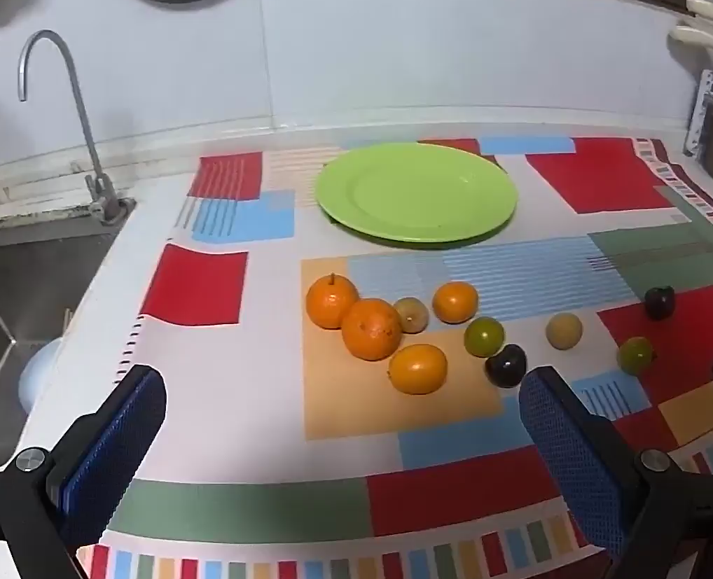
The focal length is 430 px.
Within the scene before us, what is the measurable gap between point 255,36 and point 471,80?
0.291 m

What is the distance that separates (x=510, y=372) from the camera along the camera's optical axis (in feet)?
0.867

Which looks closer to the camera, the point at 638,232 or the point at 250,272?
the point at 250,272

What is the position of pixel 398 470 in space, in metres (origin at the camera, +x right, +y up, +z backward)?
(0.025, -0.106, -0.234)

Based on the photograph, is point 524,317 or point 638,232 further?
point 638,232

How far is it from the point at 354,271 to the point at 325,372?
11.1 centimetres

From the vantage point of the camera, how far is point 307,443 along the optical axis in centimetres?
25.0

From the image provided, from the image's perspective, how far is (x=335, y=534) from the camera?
0.673 feet

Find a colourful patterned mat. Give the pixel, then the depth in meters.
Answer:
[418, 500], 0.220 meters

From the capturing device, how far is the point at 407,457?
0.241 meters

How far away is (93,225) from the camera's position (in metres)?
0.479

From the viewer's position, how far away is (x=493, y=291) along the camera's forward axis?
349 mm

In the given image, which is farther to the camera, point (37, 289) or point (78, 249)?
point (37, 289)

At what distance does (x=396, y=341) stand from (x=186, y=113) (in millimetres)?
429

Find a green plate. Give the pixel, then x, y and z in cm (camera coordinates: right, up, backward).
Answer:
(414,191), at (6.6, 10.9, -46.9)

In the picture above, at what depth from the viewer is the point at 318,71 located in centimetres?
49.2

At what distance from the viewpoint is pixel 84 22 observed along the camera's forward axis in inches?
15.50

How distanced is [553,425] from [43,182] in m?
0.706

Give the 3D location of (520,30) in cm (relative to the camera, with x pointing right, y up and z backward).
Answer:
(22.4, 34.0, -46.9)
